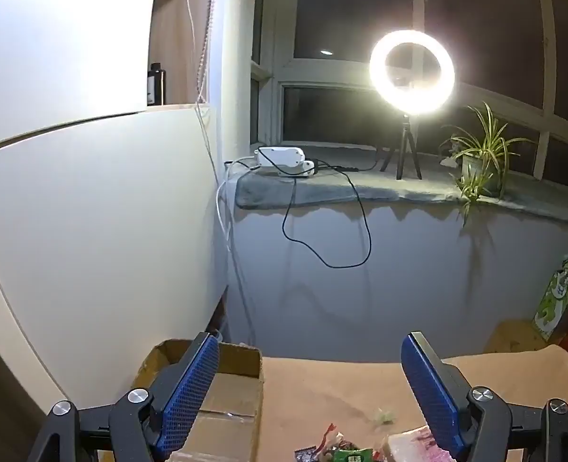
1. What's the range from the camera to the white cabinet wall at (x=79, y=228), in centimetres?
27.3 centimetres.
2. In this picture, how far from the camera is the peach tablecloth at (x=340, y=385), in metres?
0.378 metres.
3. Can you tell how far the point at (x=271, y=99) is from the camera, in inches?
49.9 inches.
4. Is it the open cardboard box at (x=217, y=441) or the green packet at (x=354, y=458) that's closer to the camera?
The green packet.
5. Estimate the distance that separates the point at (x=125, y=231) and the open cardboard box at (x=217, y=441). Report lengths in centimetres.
30.3 centimetres.
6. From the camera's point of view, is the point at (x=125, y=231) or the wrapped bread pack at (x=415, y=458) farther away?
The point at (x=125, y=231).
